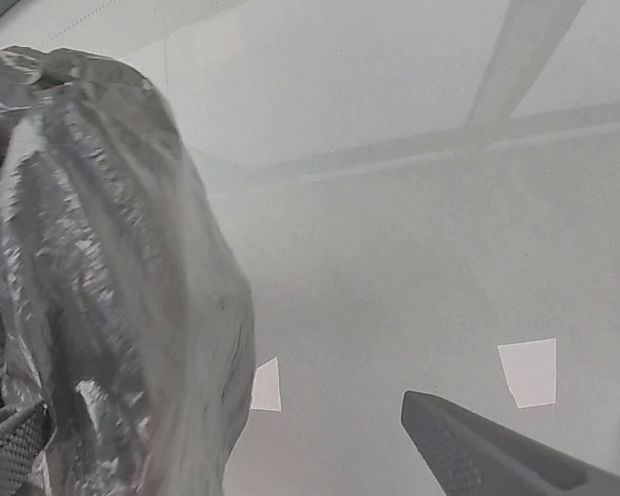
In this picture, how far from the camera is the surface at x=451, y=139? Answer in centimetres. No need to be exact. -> It's about 30 cm away.
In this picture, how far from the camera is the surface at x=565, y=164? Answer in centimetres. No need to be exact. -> It's about 28 cm away.
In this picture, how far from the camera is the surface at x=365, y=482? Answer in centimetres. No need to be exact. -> It's about 32 cm away.
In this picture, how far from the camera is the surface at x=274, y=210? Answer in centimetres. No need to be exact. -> It's about 34 cm away.
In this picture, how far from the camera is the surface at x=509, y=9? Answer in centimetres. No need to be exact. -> It's about 28 cm away.
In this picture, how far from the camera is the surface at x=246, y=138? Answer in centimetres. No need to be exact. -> It's about 34 cm away.
